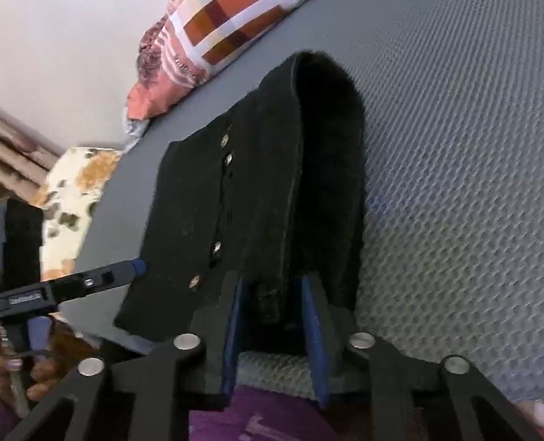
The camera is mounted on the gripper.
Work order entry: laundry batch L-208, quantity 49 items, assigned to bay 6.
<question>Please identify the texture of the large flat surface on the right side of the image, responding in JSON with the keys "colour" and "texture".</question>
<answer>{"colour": "grey", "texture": "finely woven or dimpled"}</answer>
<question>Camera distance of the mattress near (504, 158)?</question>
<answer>127 mm</answer>
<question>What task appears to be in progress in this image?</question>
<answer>A dark garment appears to be being folded or handled with grippers.</answer>
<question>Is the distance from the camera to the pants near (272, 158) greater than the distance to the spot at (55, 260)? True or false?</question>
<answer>false</answer>
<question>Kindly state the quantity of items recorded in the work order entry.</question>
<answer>The recorded quantity is 49 items.</answer>
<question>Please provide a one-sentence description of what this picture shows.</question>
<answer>A dark, folded piece of fabric resembling a garment lies on a grey, textured surface in front of black gripper fingers, with patterned fabric items in the background.</answer>
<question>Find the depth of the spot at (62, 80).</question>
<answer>839 mm</answer>
